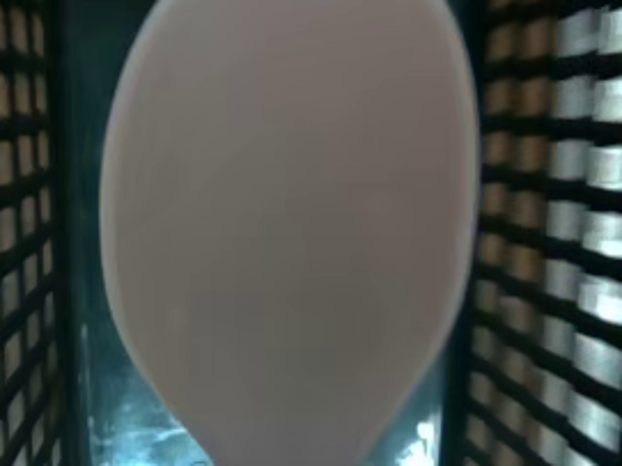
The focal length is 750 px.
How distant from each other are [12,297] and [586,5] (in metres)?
0.123

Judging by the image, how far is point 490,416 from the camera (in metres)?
0.185

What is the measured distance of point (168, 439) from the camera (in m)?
0.192

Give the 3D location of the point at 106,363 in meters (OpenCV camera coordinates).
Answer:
(-0.051, 0.033, 0.184)

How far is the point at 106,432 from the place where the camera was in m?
0.188

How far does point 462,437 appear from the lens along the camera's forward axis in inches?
7.88

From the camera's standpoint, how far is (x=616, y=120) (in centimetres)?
13.9

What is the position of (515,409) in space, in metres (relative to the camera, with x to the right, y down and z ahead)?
(0.047, 0.041, 0.175)

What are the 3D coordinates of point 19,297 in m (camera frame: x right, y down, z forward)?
(-0.057, 0.013, 0.143)

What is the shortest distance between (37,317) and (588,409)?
0.113 metres

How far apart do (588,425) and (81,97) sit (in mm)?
132

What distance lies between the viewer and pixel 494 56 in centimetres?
18.0

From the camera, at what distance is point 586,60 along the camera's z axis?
0.148 metres

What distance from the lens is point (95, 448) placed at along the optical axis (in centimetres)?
18.7

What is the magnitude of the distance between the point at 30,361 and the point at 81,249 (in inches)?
1.51

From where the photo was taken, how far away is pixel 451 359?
205 millimetres
